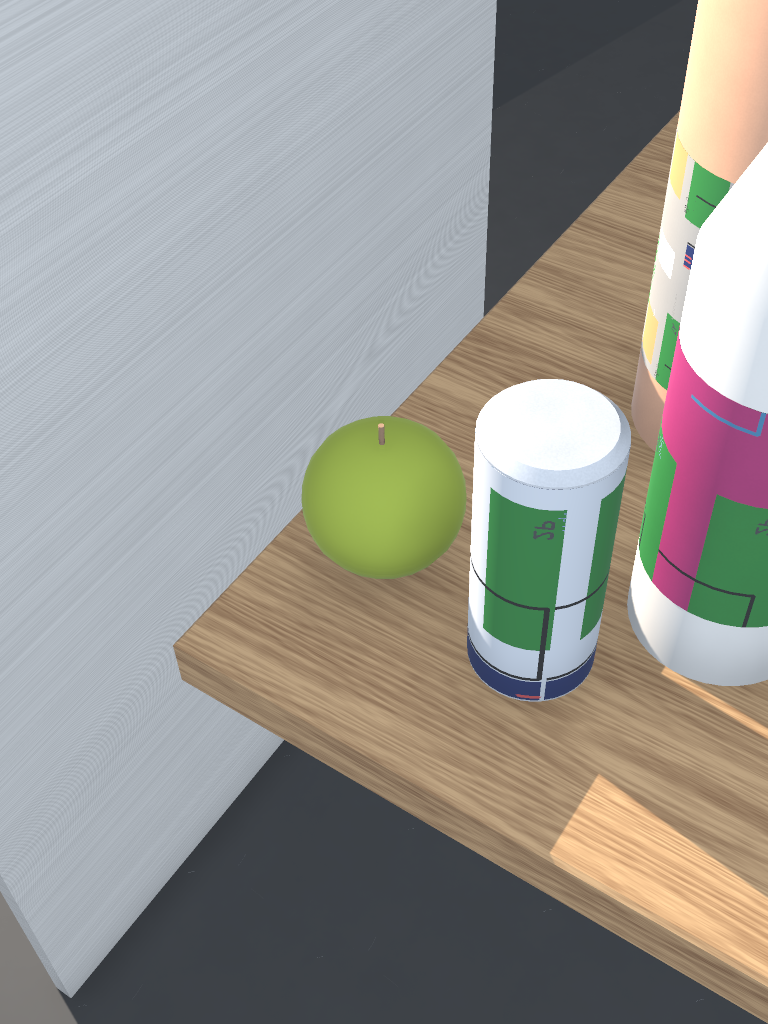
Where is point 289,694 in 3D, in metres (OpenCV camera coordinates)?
(-0.039, 0.075, 0.507)

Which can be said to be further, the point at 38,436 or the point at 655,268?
the point at 38,436

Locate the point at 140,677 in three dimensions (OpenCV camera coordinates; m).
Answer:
(-0.214, 0.145, 1.082)

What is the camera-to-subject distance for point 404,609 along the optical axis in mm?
535

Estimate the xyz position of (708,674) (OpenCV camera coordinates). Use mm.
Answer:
(132, 66, 501)

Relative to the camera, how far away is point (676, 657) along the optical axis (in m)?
0.503

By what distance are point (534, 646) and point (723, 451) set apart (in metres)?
0.106

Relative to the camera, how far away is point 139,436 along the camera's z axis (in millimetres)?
935

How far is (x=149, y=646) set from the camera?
42.26 inches

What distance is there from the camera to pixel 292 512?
3.938 feet

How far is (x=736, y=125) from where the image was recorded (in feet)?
1.507

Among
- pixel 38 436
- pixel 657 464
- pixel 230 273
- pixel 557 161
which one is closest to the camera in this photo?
pixel 657 464

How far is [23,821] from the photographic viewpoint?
1.016 metres

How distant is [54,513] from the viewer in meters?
0.886

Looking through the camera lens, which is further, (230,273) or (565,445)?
(230,273)

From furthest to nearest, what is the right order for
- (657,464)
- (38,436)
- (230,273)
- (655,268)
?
(230,273) > (38,436) > (655,268) > (657,464)

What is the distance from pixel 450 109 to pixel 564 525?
817mm

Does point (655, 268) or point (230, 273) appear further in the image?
point (230, 273)

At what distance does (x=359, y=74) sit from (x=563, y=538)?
677 mm

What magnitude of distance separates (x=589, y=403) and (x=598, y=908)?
0.619 feet

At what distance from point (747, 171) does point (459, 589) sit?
0.228 metres

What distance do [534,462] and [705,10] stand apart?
187 mm

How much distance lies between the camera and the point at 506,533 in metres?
0.429
